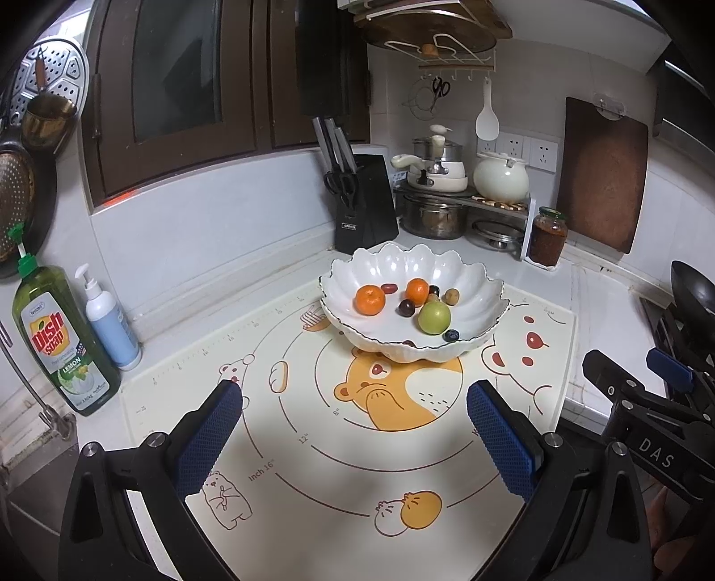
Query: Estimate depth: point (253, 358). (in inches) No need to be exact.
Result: around 15 in
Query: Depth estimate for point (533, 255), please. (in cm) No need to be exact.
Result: around 61 cm
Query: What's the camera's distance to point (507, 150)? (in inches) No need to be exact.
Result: around 25 in
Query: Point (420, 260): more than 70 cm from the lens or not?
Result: no
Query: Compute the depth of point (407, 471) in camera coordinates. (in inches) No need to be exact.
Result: around 9 in
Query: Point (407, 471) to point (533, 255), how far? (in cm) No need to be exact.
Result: around 64 cm
